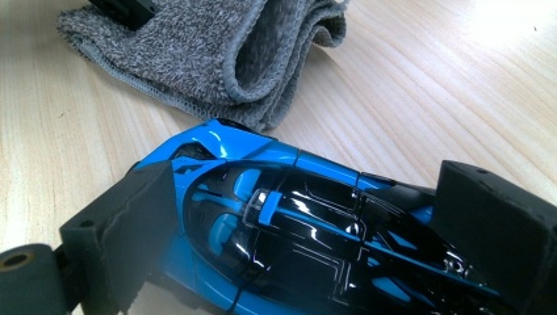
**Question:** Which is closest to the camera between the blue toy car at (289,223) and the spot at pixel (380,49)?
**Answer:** Pretty sure it's the blue toy car at (289,223).

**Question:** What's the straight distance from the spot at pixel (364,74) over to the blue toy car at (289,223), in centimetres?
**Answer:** Close to 11.9 centimetres.

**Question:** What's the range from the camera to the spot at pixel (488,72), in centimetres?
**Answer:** Approximately 16.8 centimetres.

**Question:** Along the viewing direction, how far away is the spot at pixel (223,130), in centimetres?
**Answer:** Close to 11.1 centimetres.

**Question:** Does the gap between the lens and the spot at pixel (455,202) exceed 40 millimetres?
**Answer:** Yes

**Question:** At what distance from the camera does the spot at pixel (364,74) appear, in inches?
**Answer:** Somewhere near 6.6 inches.

